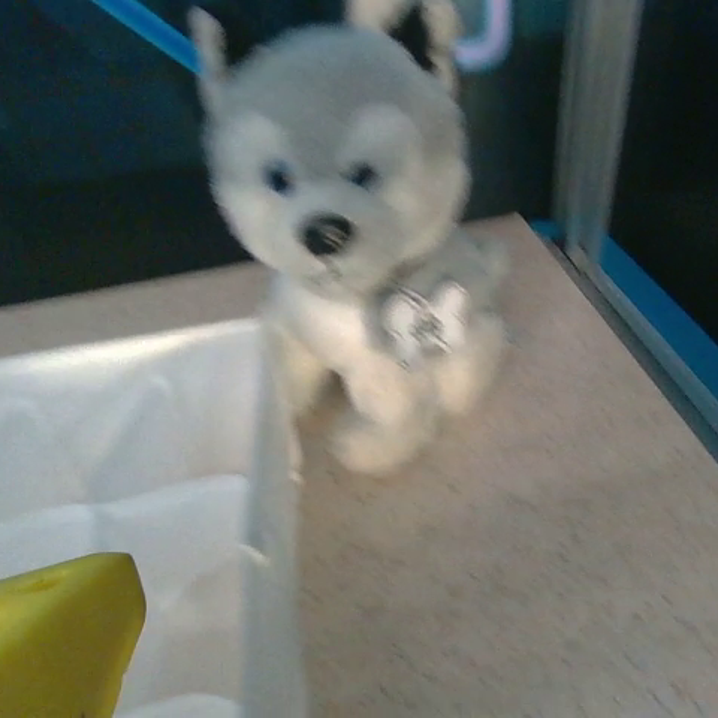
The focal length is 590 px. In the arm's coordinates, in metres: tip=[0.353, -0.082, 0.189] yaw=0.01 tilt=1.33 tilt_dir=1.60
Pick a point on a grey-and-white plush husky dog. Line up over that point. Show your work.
Grey-and-white plush husky dog: at (338, 225)
Where the gripper would land: below the picture
Gap right in the picture: about -0.037 m
Gap up in the picture: about 0.163 m
Picture right, in the arm's axes = (cos(yaw), sin(yaw)) = (cos(0.01), sin(0.01)) = (1.000, 0.010)
Picture up, in the arm's axes = (-sin(yaw), cos(yaw)) = (-0.010, 1.000)
Move = gap right * picture right + gap up * picture up = -0.037 * (1.000, 0.010) + 0.163 * (-0.010, 1.000) = (-0.039, 0.163) m
Goal = tip + move = (0.353, -0.082) + (-0.039, 0.163) = (0.314, 0.081) m
Length of the move = sqrt((-0.039)^2 + 0.163^2) = 0.168 m
Already lined up (within 0.02 m)? 0.168 >= 0.02, so no
